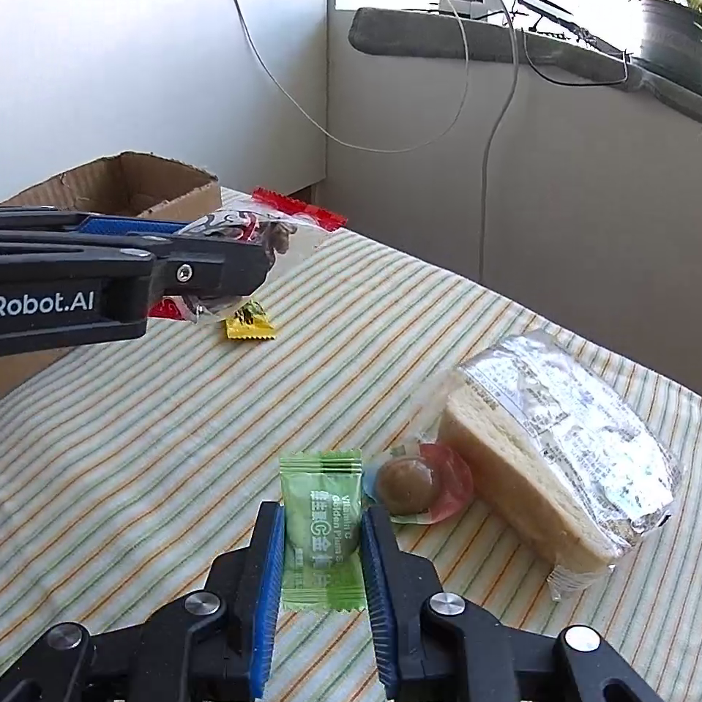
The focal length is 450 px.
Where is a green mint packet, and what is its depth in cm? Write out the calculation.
Position in the image: (320, 484)
Opposite edges: (319, 453), (324, 610)
Apparent size = √((324 − 319)² + (610 − 453)²) = 157 px
Physical size ≈ 4.5 cm
Distance = focal length × physical size / apparent size = 450 × 4.5 / 157 = 12.9 cm
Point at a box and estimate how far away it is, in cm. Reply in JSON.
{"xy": [129, 184], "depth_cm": 35.8}
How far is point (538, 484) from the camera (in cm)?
15.5
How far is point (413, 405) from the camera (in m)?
0.225
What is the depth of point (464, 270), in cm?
65.5
